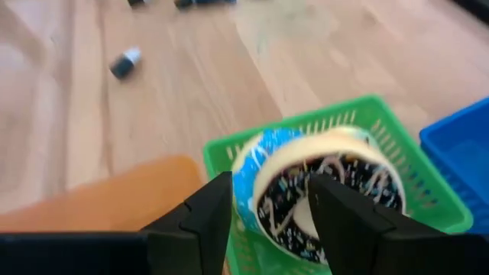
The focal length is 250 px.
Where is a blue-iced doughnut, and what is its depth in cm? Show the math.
Position in the image: (263, 144)
Edge pixels: (239, 215), (276, 129)
Size in the image = √((276 - 239)² + (215 - 129)²) = 94 px
Actual size ≈ 6.7 cm
Distance = focal length · actual size / size in the image = 250 · 6.7 / 94 = 17.8 cm
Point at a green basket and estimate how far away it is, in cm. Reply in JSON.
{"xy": [437, 208], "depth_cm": 16.8}
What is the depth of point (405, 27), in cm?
33.0
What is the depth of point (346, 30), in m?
0.34
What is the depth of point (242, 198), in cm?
17.0
